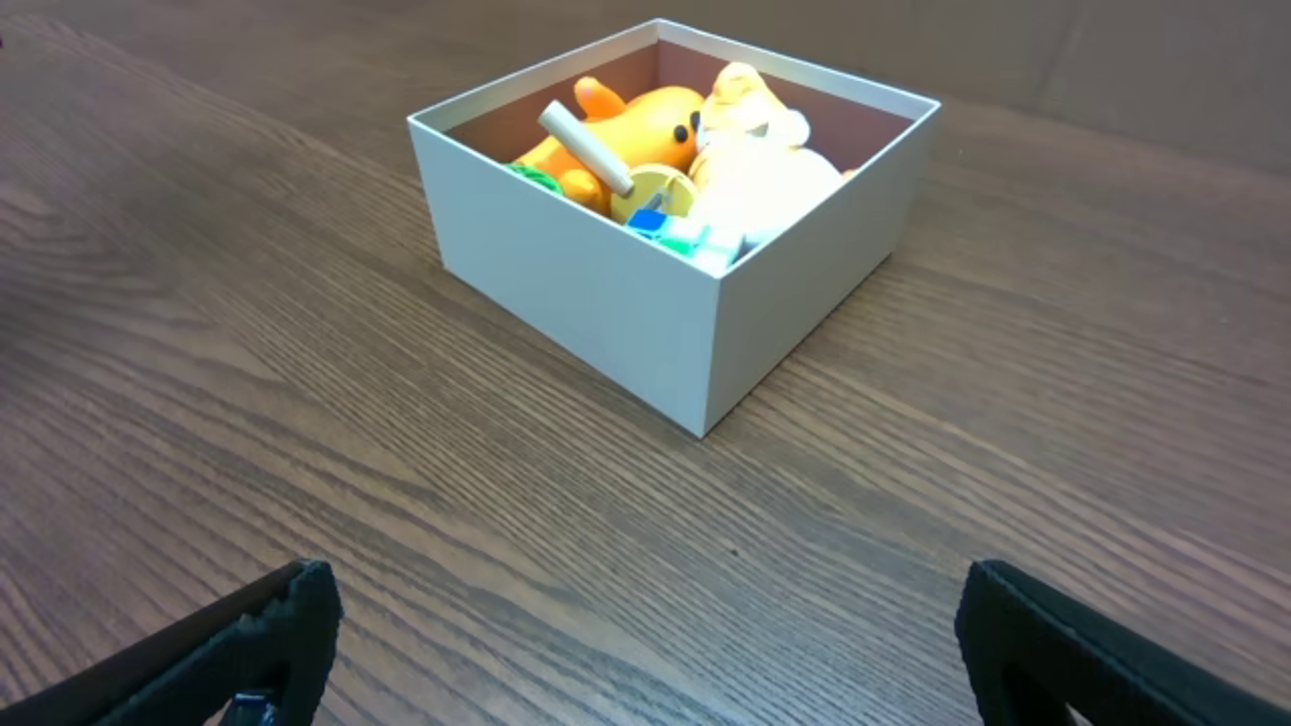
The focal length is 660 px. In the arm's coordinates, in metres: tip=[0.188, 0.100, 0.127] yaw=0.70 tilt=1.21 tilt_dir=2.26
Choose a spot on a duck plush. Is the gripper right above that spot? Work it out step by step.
Duck plush: pixel (763, 178)
Where the gripper would land: below the picture
Error right in the picture ≈ 0.063 m
Error up in the picture ≈ 0.253 m
Picture right, in the arm's axes = (cos(yaw), sin(yaw)) = (cos(0.70), sin(0.70)) = (0.765, 0.644)
Picture up, in the arm's axes = (-sin(yaw), cos(yaw)) = (-0.644, 0.765)
Move = error right × picture right + error up × picture up = 0.063 × (0.765, 0.644) + 0.253 × (-0.644, 0.765) = (-0.115, 0.234) m
Goal = tip + move = (0.188, 0.100) + (-0.115, 0.234) = (0.073, 0.334) m
Length of the move = √((-0.115)² + 0.234²) = 0.261 m
Lined up (within 0.02 m)? 0.261 ≥ 0.02, so no
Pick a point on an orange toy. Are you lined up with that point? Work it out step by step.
Orange toy: pixel (642, 128)
Where the gripper would land: below the picture
Error right in the picture ≈ 0.002 m
Error up in the picture ≈ 0.316 m
Picture right, in the arm's axes = (cos(yaw), sin(yaw)) = (cos(0.70), sin(0.70)) = (0.765, 0.644)
Picture up, in the arm's axes = (-sin(yaw), cos(yaw)) = (-0.644, 0.765)
Move = error right × picture right + error up × picture up = 0.002 × (0.765, 0.644) + 0.316 × (-0.644, 0.765) = (-0.202, 0.243) m
Goal = tip + move = (0.188, 0.100) + (-0.202, 0.243) = (-0.014, 0.343) m
Length of the move = √((-0.202)² + 0.243²) = 0.316 m
Lined up (within 0.02 m)? 0.316 ≥ 0.02, so no
